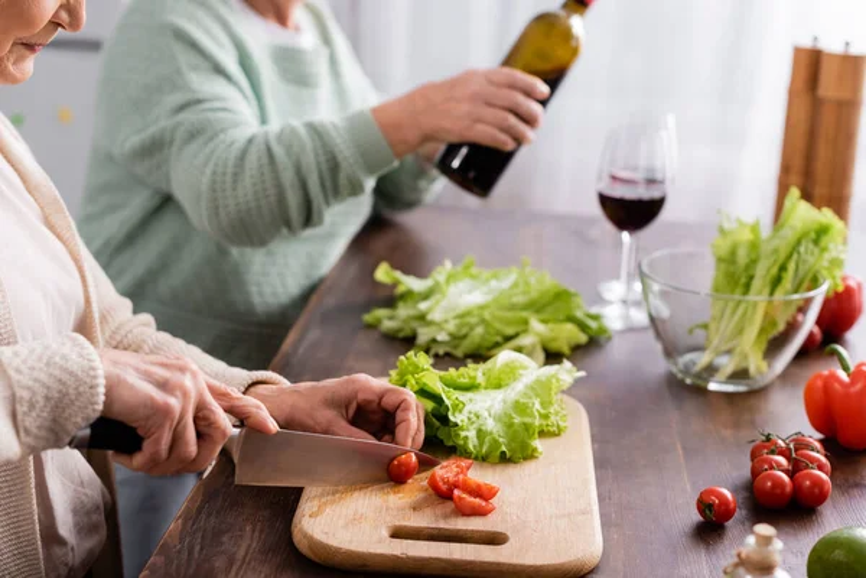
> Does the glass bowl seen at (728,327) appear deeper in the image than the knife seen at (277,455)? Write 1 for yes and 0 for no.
1
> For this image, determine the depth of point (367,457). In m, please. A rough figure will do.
1.36 meters
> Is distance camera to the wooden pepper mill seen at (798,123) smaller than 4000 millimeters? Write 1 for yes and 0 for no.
1
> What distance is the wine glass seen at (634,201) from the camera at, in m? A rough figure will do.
1.72 meters
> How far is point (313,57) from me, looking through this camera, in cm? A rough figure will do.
197 centimeters
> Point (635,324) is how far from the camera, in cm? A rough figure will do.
173 centimeters
